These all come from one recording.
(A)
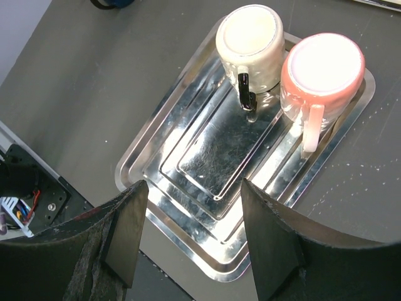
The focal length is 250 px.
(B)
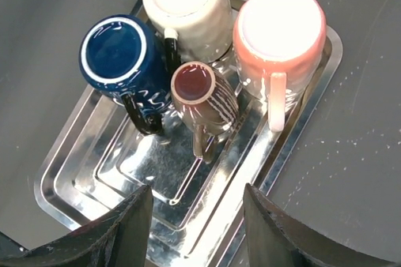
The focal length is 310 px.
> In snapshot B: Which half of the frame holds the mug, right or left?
left
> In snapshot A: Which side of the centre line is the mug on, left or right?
right
